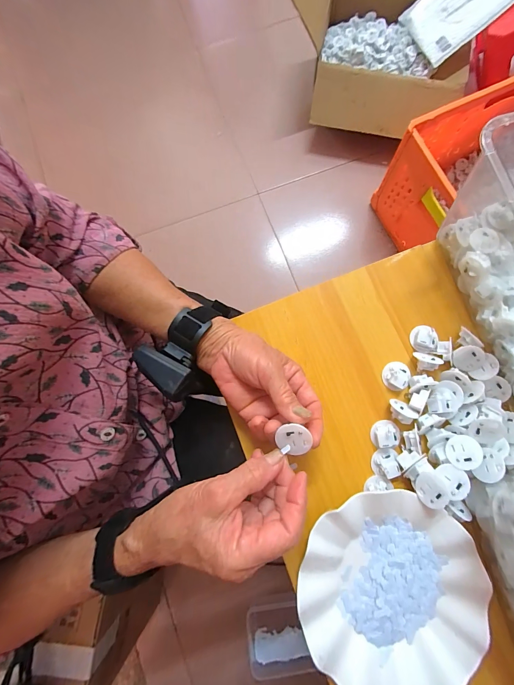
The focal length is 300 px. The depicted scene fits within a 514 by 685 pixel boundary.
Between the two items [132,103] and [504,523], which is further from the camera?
[132,103]

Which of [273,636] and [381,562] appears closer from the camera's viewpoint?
[381,562]

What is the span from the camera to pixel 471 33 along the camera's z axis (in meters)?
0.67

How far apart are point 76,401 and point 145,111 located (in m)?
1.72

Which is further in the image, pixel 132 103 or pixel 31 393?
pixel 132 103

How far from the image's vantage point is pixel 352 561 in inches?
12.65

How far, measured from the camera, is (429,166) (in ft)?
2.00

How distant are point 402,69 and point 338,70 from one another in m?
0.20

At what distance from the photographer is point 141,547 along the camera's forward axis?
251 millimetres

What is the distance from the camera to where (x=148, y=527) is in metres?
0.25

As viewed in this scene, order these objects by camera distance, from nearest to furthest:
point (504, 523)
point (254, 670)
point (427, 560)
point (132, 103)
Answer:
point (504, 523), point (427, 560), point (254, 670), point (132, 103)

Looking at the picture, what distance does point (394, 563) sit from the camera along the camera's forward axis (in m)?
0.31

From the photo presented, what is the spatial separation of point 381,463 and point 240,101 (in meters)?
1.48

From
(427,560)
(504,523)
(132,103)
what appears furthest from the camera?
(132,103)

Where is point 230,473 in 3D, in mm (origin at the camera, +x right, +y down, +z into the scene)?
(-17, 104, 256)

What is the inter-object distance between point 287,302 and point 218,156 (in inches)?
57.47

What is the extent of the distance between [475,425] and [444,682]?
0.24m

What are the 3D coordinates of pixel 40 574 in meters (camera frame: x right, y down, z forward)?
(-0.176, 0.192, 0.292)

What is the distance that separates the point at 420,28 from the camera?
2.468ft

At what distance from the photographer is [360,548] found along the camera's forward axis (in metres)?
0.32

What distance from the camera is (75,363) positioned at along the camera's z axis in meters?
0.30

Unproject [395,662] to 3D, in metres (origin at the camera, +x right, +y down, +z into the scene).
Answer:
(0.141, 0.314, 0.302)

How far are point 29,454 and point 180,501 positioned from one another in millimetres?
138
